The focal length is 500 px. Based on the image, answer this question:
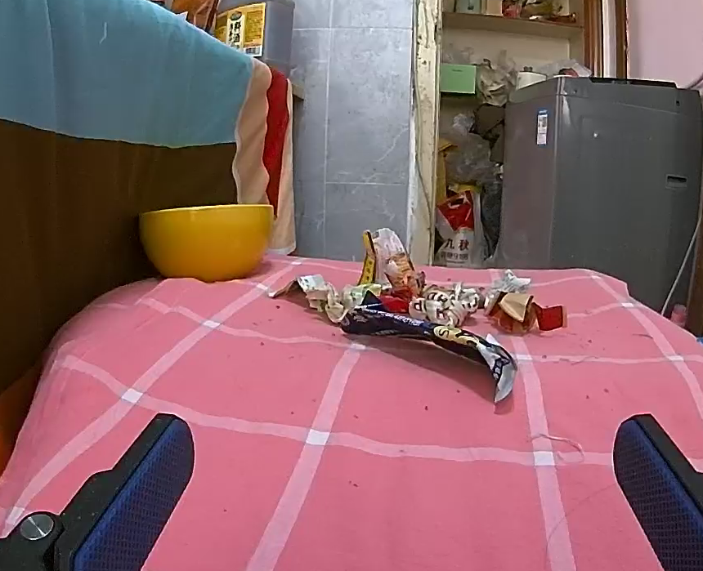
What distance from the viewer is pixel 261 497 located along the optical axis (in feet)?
0.602

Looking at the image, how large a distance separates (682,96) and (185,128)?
131.0cm

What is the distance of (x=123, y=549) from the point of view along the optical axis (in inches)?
3.07

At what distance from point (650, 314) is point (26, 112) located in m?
0.448

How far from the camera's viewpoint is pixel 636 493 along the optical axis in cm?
9.1

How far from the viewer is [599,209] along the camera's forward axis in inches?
47.18

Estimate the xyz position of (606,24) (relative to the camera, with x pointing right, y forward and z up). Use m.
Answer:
(1.068, 1.732, 1.122)

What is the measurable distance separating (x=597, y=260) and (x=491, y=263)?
0.574 metres

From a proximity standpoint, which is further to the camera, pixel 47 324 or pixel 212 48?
pixel 212 48

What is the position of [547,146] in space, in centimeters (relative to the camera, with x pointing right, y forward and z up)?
(51.7, 122.7, 37.1)

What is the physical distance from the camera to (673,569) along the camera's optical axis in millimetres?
69

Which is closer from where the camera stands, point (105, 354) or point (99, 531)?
point (99, 531)

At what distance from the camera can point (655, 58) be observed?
55.37 inches

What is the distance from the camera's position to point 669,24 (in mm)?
1275

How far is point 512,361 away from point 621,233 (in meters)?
1.175

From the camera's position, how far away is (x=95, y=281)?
1.232 feet

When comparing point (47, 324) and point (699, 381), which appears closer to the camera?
point (699, 381)

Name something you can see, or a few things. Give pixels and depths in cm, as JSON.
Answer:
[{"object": "dark blue wrapper", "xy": [437, 341], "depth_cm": 27.4}, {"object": "yellow bowl", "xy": [205, 238], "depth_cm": 41.7}, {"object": "pink checked tablecloth", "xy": [396, 500], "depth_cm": 18.3}]
